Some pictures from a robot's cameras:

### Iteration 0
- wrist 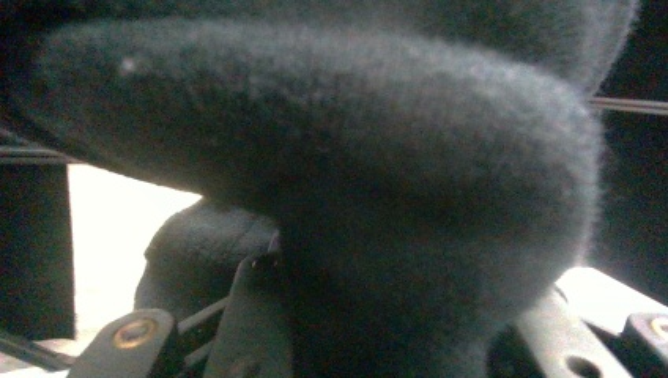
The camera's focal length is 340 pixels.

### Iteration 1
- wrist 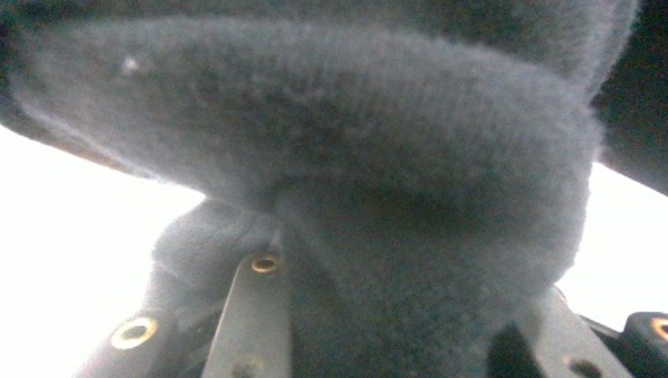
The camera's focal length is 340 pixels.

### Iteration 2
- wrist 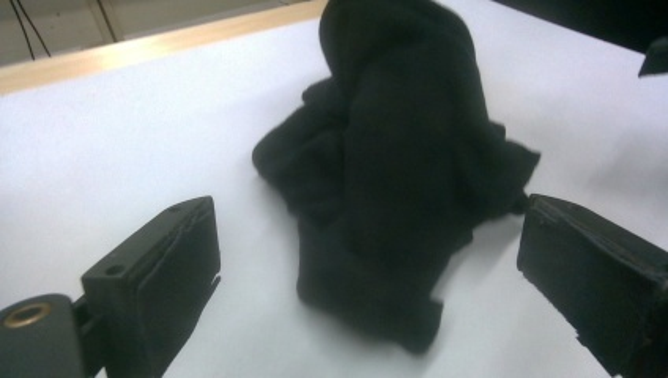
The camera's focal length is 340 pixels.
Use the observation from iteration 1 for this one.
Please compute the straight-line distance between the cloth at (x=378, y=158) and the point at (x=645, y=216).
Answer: approximately 44.0cm
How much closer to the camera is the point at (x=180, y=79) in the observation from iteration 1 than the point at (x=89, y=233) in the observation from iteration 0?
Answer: 126.4cm
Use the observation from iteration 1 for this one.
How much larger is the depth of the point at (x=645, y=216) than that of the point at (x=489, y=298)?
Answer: approximately 29.9cm
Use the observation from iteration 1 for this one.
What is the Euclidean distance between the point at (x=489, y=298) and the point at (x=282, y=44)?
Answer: approximately 5.7cm
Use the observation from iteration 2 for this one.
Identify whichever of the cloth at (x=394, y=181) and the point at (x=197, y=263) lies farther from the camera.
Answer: the cloth at (x=394, y=181)
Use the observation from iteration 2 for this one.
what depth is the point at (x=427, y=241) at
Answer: approximately 16.6cm
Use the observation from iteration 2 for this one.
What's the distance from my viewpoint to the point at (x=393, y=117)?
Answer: approximately 17.5cm
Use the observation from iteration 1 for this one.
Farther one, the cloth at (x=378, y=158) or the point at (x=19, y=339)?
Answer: the point at (x=19, y=339)
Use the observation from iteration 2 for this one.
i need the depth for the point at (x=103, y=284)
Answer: approximately 6.0cm
